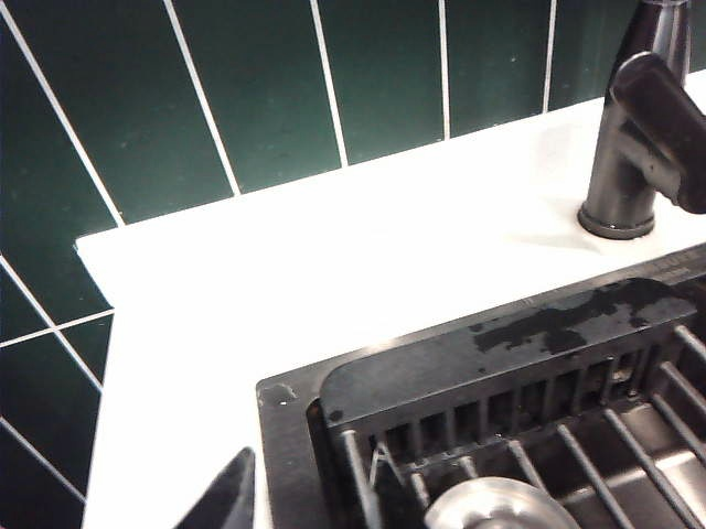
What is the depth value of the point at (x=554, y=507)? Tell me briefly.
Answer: Looks like 26 cm.
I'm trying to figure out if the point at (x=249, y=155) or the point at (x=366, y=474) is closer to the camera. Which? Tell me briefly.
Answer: The point at (x=366, y=474), it seems.
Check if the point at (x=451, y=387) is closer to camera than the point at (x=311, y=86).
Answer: yes
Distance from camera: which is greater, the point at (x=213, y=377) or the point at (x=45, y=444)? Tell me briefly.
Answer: The point at (x=45, y=444) lies farther out.
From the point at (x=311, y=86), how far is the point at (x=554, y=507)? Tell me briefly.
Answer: Estimated: 28 cm.
